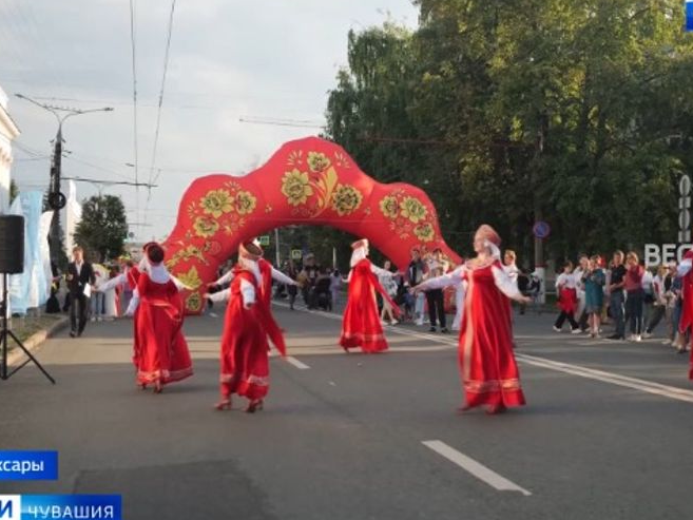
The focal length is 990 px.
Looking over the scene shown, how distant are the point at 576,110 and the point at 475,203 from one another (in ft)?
31.6

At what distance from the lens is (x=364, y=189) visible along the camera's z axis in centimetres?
3169

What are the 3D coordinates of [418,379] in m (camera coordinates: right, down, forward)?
(0.94, 1.57, 13.00)

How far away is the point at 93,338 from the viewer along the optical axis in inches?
874

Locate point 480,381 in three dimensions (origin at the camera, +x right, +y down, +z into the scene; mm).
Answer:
(1331, 1205, 9801)

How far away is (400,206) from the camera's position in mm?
31889

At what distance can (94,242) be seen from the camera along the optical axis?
239ft

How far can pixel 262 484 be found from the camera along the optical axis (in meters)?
6.72

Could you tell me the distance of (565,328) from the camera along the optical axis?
24263mm

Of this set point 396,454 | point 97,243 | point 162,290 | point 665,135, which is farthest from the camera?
point 97,243

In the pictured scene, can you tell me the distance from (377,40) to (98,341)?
36.8 meters

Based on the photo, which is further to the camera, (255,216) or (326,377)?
(255,216)

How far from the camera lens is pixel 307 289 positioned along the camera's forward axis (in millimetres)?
39901

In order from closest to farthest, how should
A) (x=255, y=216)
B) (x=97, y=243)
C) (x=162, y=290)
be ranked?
(x=162, y=290), (x=255, y=216), (x=97, y=243)

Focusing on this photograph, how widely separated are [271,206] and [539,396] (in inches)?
799

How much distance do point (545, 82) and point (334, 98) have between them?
76.8ft

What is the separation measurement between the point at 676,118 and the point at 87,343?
2684 centimetres

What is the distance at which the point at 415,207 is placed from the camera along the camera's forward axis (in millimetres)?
32078

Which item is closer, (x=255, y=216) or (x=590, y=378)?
(x=590, y=378)

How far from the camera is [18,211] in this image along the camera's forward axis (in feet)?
76.8

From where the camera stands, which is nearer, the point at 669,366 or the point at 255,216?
the point at 669,366

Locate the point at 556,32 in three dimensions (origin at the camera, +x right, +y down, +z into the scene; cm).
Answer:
(615, -667, 2884)

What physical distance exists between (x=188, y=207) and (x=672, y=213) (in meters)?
19.6
